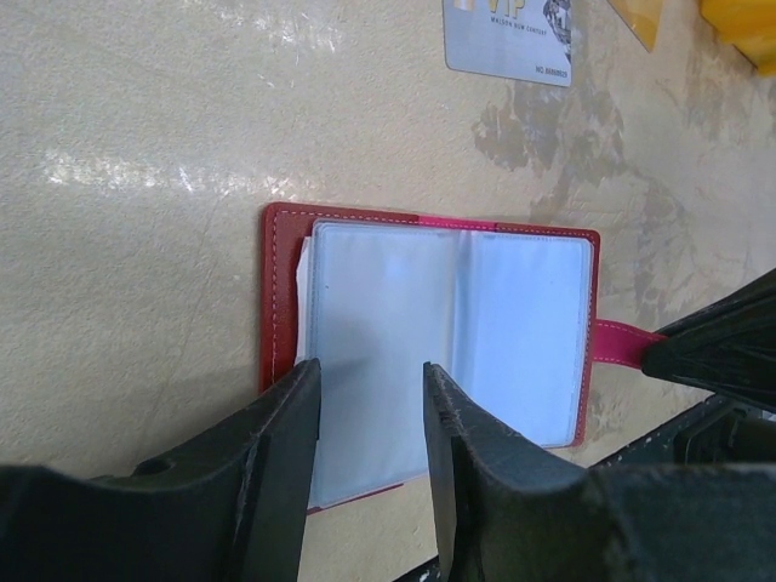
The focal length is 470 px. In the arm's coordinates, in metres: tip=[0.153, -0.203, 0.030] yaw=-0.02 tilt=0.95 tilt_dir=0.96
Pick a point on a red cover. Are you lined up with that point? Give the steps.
Red cover: at (286, 223)
Spot straight below the gripper: (346, 364)
Offset right in the image: about -0.020 m
Offset up in the image: about 0.046 m
Image right, in the arm's axes = (cos(yaw), sin(yaw)) = (cos(-0.02), sin(-0.02)) = (1.000, -0.020)
Image up, in the arm's axes = (-sin(yaw), cos(yaw)) = (0.020, 1.000)
Move = offset right * image right + offset up * image up = -0.020 * (1.000, -0.020) + 0.046 * (0.020, 1.000) = (-0.019, 0.046) m
Goal = tip + move = (0.153, -0.203) + (-0.019, 0.046) = (0.134, -0.157) m
Length of the move = sqrt((-0.019)^2 + 0.046^2) = 0.050 m
Lined up (within 0.02 m)? 0.050 >= 0.02, so no
